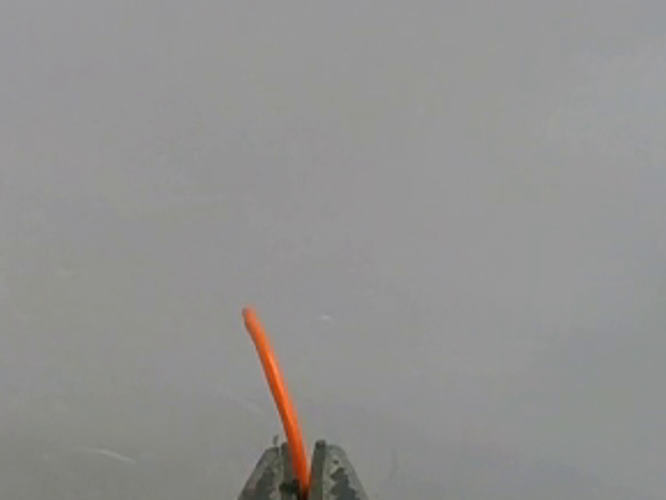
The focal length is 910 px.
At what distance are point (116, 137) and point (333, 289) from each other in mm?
206

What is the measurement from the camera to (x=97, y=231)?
744 mm

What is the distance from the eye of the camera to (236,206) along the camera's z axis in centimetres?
71.4

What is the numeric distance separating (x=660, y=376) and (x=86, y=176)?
48.0 centimetres

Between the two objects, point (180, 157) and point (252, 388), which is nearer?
point (180, 157)

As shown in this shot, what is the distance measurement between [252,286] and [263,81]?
165 mm

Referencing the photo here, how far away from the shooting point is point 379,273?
71.3 cm

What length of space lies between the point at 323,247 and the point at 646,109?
25.3 centimetres

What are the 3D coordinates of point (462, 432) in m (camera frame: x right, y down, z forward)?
(0.109, 0.154, 0.754)

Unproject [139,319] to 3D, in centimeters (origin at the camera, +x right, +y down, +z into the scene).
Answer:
(-16.6, 6.0, 76.9)

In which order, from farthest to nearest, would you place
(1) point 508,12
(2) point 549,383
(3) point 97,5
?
(2) point 549,383
(3) point 97,5
(1) point 508,12

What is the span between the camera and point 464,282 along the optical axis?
70.3 cm

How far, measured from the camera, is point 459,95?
65.2cm

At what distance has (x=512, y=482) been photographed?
0.764m

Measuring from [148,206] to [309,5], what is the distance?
0.204 m

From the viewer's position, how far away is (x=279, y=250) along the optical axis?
0.721m

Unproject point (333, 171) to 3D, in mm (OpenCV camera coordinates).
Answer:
(0, -57, 689)

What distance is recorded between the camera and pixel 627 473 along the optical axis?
741 millimetres

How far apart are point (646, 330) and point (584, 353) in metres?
0.050

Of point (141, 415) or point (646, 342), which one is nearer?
point (646, 342)

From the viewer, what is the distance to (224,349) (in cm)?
76.5

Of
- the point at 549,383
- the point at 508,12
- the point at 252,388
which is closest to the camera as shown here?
the point at 508,12
